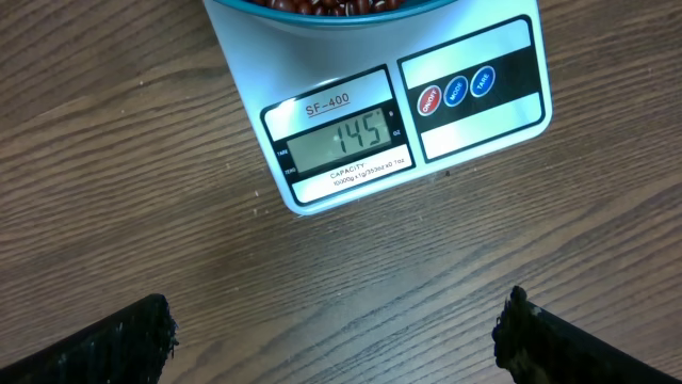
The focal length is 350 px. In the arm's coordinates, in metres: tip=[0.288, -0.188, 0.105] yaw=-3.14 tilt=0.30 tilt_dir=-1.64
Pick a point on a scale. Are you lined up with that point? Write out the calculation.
Scale: pixel (387, 100)
Going straight down, the gripper lands at: (337, 219)
Gap right in the image: about 0.025 m
Gap up in the image: about 0.067 m
Image right, in the arm's axes = (cos(yaw), sin(yaw)) = (cos(-3.14), sin(-3.14)) = (-1.000, -0.002)
Image up, in the arm's axes = (-sin(yaw), cos(yaw)) = (0.002, -1.000)
Move = gap right * image right + gap up * image up = 0.025 * (-1.000, -0.002) + 0.067 * (0.002, -1.000) = (-0.025, -0.067) m
New position = tip + move = (0.288, -0.188) + (-0.025, -0.067) = (0.263, -0.255) m
Length of the move = sqrt((-0.025)^2 + (-0.067)^2) = 0.072 m
Lined up (within 0.02 m)? 0.072 >= 0.02, so no
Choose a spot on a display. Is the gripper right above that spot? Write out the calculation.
Display: pixel (354, 137)
Going straight down, the gripper lands at: (337, 219)
Gap right in the image: about 0.009 m
Gap up in the image: about 0.048 m
Image right, in the arm's axes = (cos(yaw), sin(yaw)) = (cos(-3.14), sin(-3.14)) = (-1.000, -0.002)
Image up, in the arm's axes = (-sin(yaw), cos(yaw)) = (0.002, -1.000)
Move = gap right * image right + gap up * image up = 0.009 * (-1.000, -0.002) + 0.048 * (0.002, -1.000) = (-0.009, -0.048) m
New position = tip + move = (0.288, -0.188) + (-0.009, -0.048) = (0.279, -0.236) m
Length of the move = sqrt((-0.009)^2 + (-0.048)^2) = 0.049 m
Lined up (within 0.02 m)? 0.049 >= 0.02, so no
